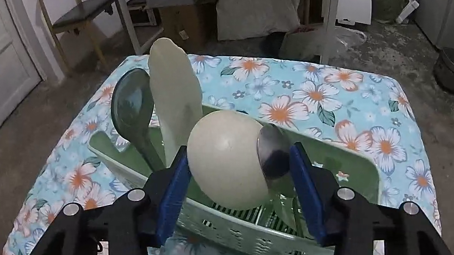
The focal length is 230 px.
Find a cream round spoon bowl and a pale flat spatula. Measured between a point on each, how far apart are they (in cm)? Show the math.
Cream round spoon bowl: pixel (227, 165), depth ~ 10.3 cm
Pale flat spatula: pixel (174, 93), depth ~ 15.9 cm
Gap in the image plane ~ 5.1 cm
Depth gap = 15.9 - 10.3 = 5.6 cm
Straight-line distance = sqrt(gap in the image plane**2 + depth gap**2) = sqrt(5.1**2 + 5.6**2) = 7.6 cm
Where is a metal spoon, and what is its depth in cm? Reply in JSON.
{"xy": [274, 154], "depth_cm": 10.8}
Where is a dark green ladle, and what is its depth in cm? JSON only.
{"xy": [130, 105], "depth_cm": 15.7}
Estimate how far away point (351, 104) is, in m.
0.301
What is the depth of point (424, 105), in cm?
93.4
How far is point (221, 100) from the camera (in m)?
0.337
